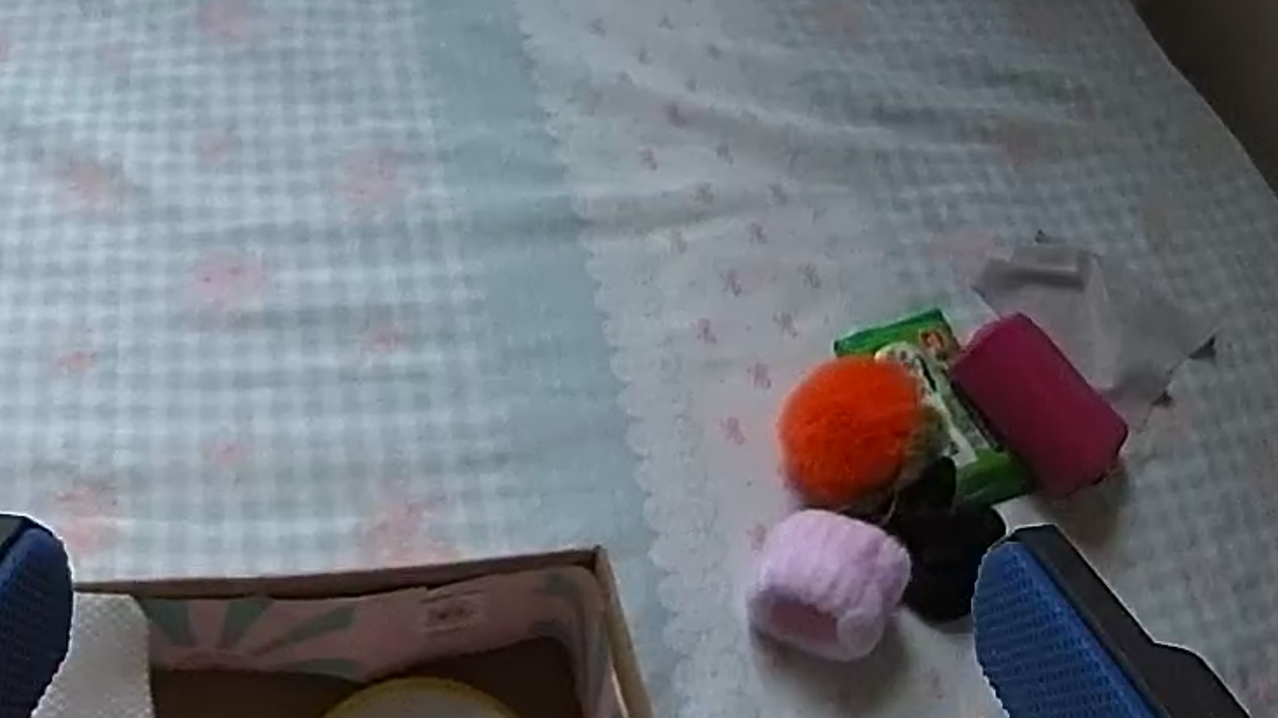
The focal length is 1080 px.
Prompt: If the photo were rotated 180 degrees, which side of the magenta pouch would the lilac scrunchie be on, left or right?
Response: right

Prompt: To pan the camera from the lilac scrunchie toward the magenta pouch, which way should it not turn, left or right?
Response: left

Prompt: After a vertical flip (top swapped with bottom), which half of the image would the orange pompom be in, right or left?
Response: right

Prompt: With a dark bar growing down from the image's top, would the lilac scrunchie stay uncovered longer than the magenta pouch?
Response: yes

Prompt: If this photo were rotated 90 degrees clockwise, would the orange pompom end up nearer the top or bottom?
Response: bottom

